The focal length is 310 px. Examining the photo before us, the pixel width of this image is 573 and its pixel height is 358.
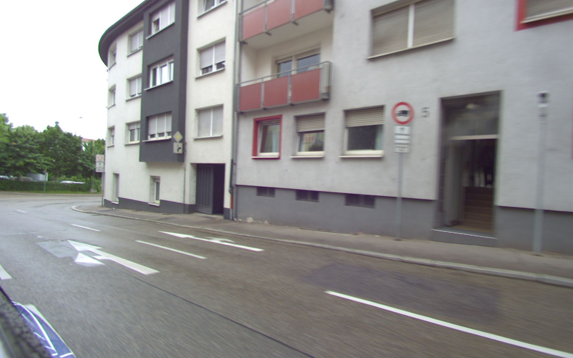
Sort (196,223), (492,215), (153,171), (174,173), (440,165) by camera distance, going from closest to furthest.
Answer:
1. (440,165)
2. (492,215)
3. (196,223)
4. (174,173)
5. (153,171)

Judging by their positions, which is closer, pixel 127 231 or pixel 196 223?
pixel 127 231

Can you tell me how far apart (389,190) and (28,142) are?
163 ft

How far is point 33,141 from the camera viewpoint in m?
43.9

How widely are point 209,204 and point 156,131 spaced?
5624 mm

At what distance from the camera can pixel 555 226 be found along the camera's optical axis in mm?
6158

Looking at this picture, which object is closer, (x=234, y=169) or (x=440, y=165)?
(x=440, y=165)

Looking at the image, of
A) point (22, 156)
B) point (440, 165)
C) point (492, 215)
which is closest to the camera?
point (440, 165)

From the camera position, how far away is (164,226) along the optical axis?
511 inches

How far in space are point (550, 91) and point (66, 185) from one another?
71.1m

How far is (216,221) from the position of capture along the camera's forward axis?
13566 millimetres

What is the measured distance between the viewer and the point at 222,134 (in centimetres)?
1305

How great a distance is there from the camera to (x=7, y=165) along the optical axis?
39781mm

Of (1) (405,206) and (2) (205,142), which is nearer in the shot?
(1) (405,206)

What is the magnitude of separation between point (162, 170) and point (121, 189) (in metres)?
5.65

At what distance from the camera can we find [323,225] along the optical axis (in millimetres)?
9678

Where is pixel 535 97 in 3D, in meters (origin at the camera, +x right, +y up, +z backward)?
(5.13, 1.63, -6.34)

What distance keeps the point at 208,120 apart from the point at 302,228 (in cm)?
711

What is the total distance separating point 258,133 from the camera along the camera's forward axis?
1197cm

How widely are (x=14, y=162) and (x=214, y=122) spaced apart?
142ft

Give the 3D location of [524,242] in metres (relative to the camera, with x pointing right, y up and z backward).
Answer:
(5.00, -1.30, -6.49)

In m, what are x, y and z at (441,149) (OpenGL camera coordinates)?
(3.86, 0.70, -7.62)

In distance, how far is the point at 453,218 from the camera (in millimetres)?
8252
